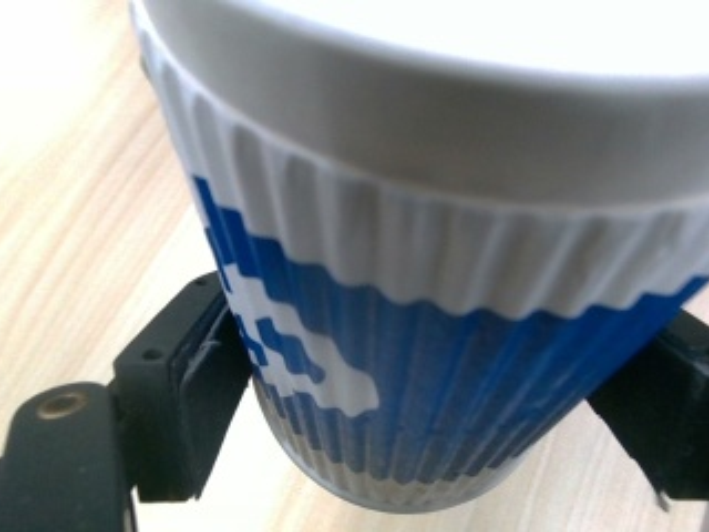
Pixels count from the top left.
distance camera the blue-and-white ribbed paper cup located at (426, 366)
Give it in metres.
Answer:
0.057 metres.
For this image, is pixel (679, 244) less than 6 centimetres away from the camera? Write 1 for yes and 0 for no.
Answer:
1
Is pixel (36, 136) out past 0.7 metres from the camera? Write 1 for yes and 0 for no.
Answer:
0
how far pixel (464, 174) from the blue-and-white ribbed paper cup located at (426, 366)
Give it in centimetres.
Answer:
Around 2.7 centimetres, point to point.
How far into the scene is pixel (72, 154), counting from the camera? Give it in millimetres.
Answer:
Depth: 284 millimetres.
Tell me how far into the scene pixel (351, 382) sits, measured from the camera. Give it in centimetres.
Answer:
It's about 6.4 centimetres away.
